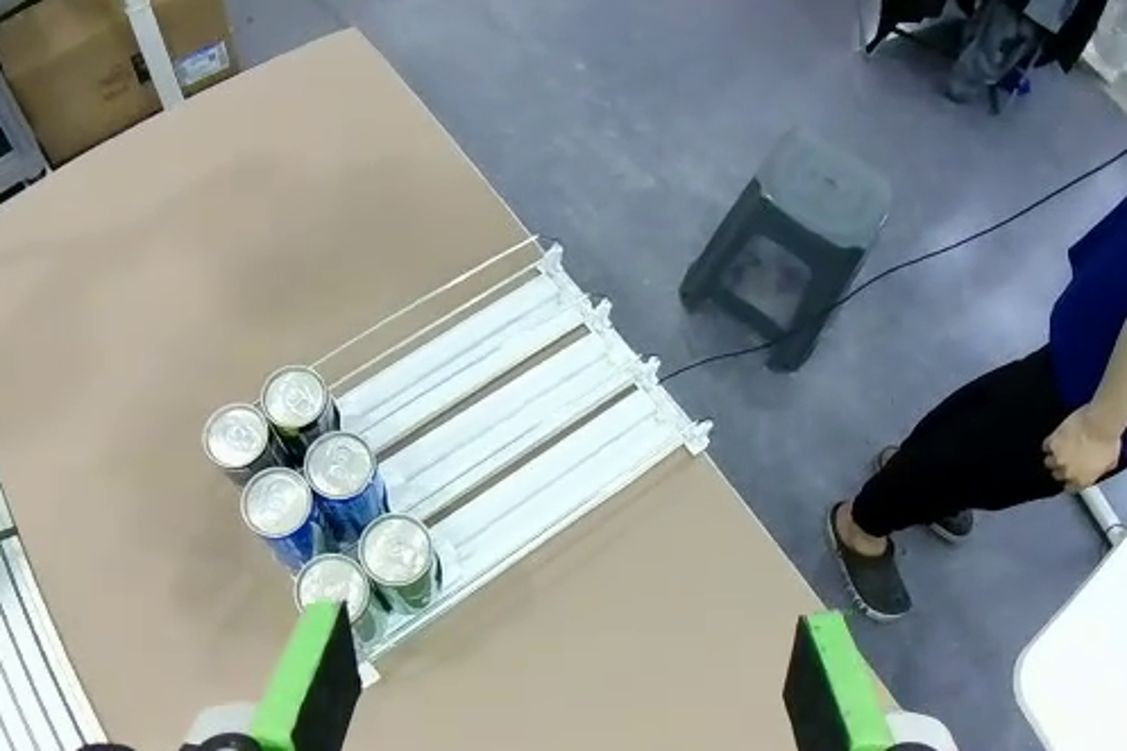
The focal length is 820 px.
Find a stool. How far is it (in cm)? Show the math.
Pixel: (819, 203)
Endpoints: (733, 208), (847, 287)
Span in the image = sqrt((847 - 733)^2 + (287 - 208)^2) = 139 px
Physical span ≈ 27.5 cm
Depth = focal length * physical span / span in the image = 820 * 27.5 / 139 = 162.2 cm
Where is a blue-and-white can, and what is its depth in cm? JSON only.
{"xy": [280, 509], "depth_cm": 55.2}
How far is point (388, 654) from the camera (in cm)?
65.5
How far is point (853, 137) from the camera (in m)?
2.139
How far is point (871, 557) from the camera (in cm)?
158.6
